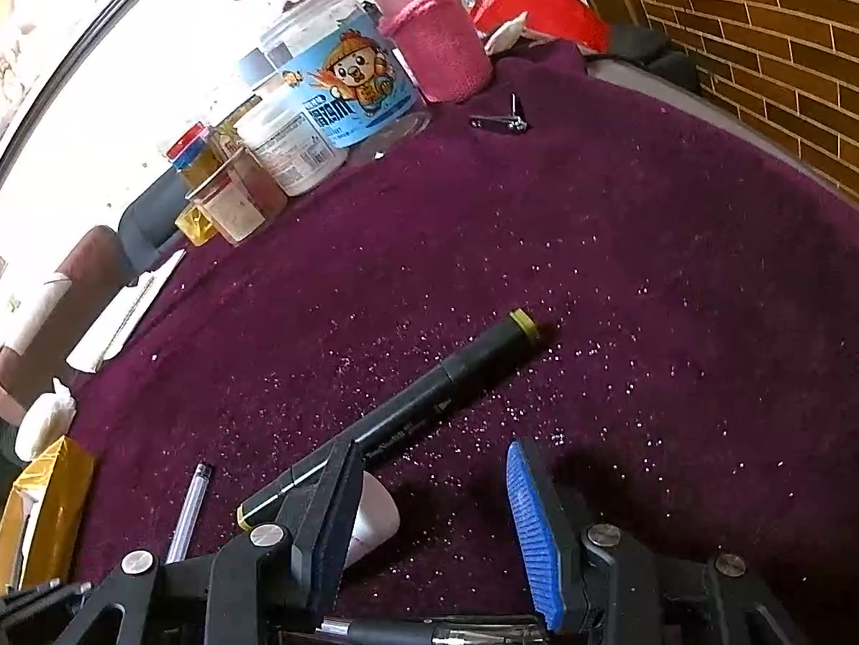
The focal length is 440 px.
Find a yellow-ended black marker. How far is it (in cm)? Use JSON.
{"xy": [511, 342], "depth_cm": 15.7}
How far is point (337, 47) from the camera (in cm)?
30.4
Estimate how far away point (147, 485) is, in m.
0.25
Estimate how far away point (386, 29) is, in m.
0.32
